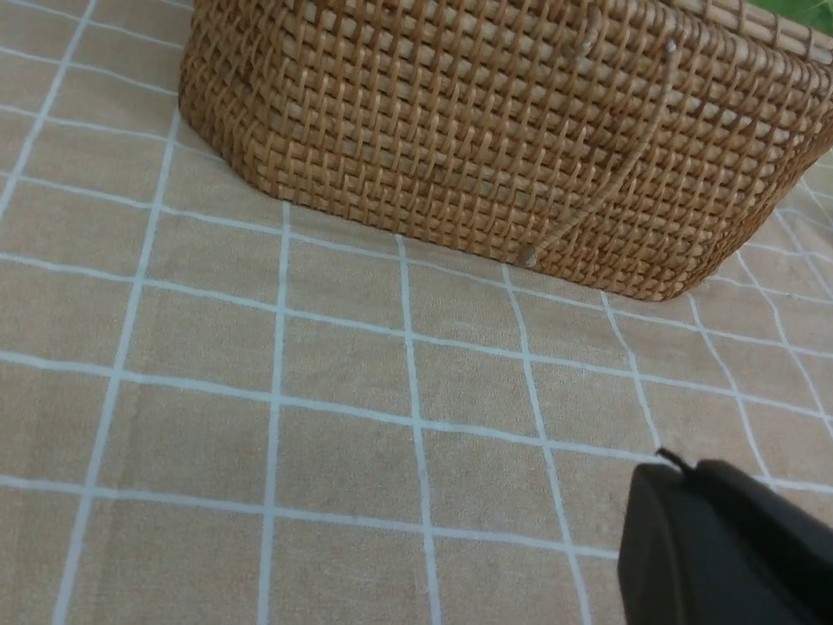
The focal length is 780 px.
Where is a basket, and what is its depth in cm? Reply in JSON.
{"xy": [511, 148], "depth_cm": 28.4}
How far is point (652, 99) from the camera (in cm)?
26.5
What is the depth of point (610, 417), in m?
0.300
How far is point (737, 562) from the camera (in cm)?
9.0
